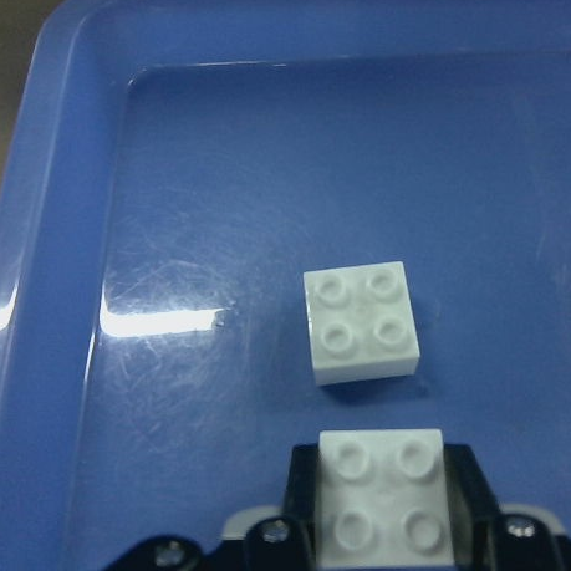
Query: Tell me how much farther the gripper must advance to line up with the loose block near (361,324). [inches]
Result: 0.6
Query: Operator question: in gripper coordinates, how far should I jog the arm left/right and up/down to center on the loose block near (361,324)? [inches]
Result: left: 0.2; up: 1.7
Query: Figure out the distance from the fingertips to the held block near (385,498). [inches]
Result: 0.7
